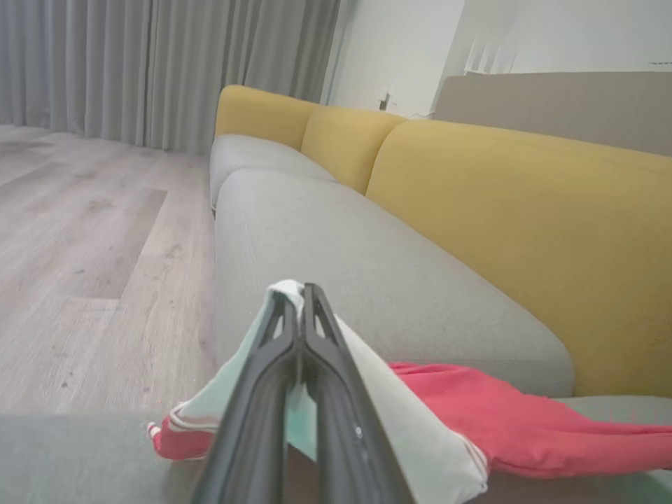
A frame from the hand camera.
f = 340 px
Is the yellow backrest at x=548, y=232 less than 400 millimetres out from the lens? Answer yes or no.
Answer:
no
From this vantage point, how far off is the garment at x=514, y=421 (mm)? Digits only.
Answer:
300
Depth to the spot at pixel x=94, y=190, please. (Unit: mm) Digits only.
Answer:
1647
